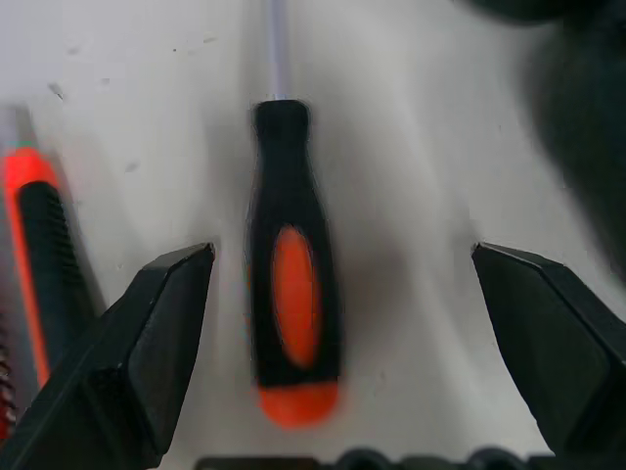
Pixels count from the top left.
deeper object, the surface at (x=185, y=141) vs the orange-and-black screwdriver @ (x=291, y=304) - the surface at (x=185, y=141)
camera-to-surface at (x=43, y=107) distance - 125 millimeters
foreground pick, the utility knife @ (x=43, y=274) vs the surface at (x=167, y=392) - the surface at (x=167, y=392)
camera range to the surface at (x=187, y=276) - 82 millimeters
the utility knife @ (x=43, y=274) ↔ the surface at (x=43, y=107) distance - 59 millimeters
